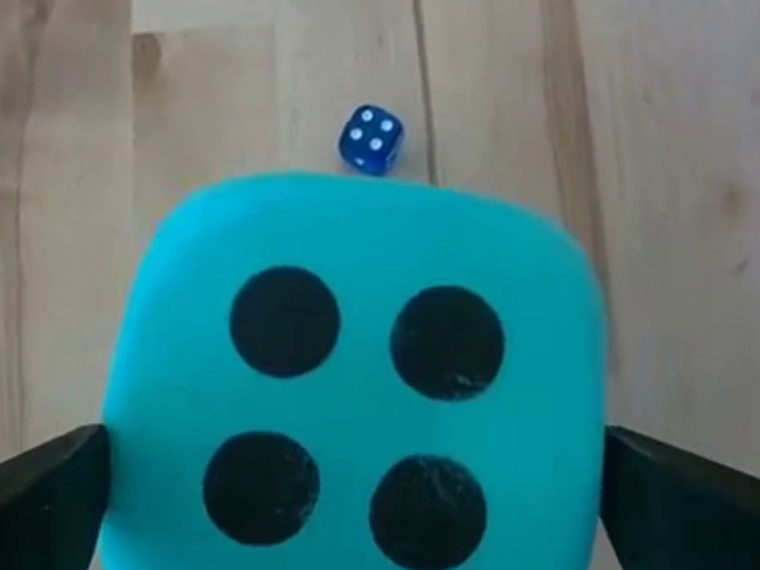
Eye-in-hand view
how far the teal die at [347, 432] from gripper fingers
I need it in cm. approx. 1.2 cm
